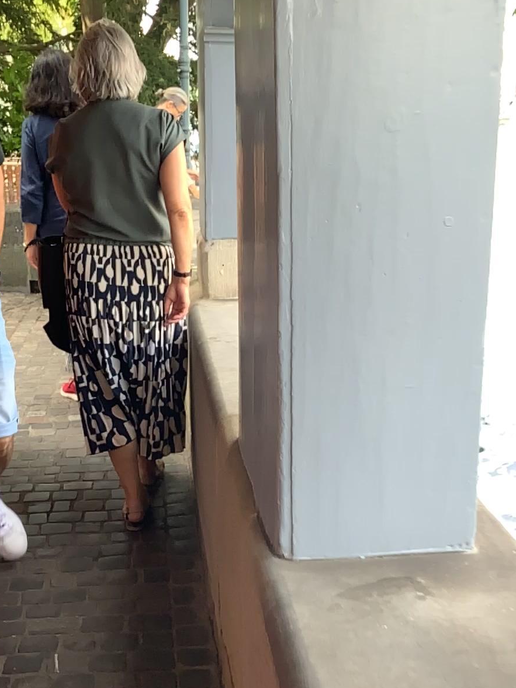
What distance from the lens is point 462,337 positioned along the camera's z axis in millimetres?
1412

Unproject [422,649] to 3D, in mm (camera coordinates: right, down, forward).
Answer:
(213, 395, 1214)

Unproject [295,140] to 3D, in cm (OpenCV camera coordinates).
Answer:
(5, -29, 133)

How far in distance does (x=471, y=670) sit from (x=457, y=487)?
0.36 metres

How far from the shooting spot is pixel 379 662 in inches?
46.5

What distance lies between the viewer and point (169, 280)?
308cm

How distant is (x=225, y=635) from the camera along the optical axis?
5.12ft

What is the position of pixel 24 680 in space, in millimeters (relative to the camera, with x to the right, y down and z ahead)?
(-588, 847, 2300)

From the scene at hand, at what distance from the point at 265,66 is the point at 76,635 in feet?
5.77

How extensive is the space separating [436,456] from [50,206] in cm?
189

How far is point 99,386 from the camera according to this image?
3112mm

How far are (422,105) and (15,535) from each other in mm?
2121

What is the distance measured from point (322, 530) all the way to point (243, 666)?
0.79 feet

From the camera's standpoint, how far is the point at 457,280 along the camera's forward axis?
1.39m

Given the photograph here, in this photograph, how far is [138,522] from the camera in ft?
10.6

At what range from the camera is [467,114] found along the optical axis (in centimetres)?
132

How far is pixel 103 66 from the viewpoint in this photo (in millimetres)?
2946

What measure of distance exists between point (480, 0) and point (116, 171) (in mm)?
1831
